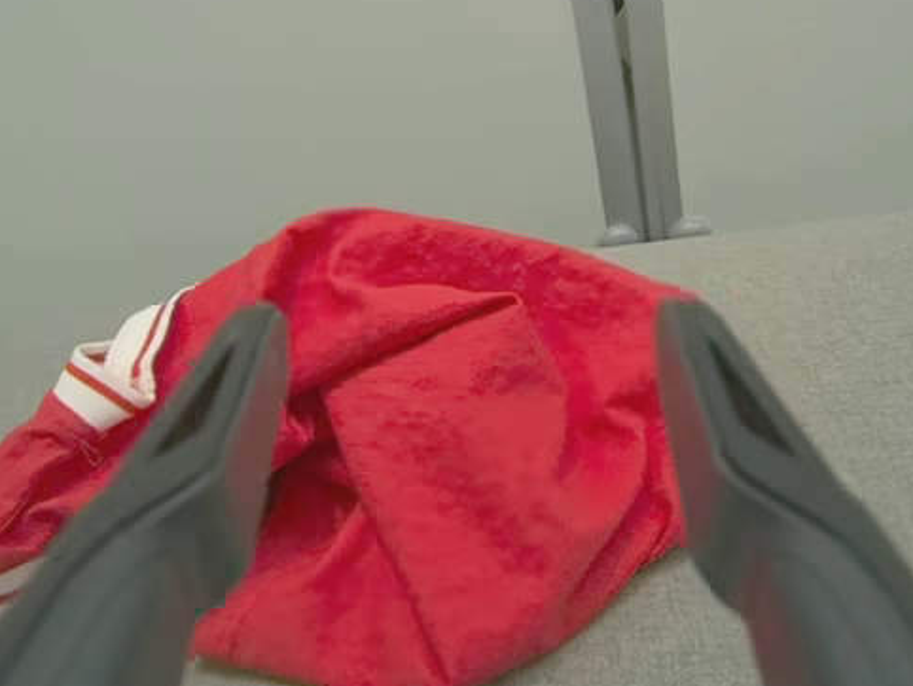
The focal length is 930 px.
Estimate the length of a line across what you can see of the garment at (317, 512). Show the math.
True size ≈ 16.8 cm
Edges: (277, 675), (391, 213)
Size in pixels = √((391 − 277)² + (675 − 213)²) = 476 px
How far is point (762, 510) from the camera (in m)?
0.082
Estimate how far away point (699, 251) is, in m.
0.517
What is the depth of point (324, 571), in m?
0.299
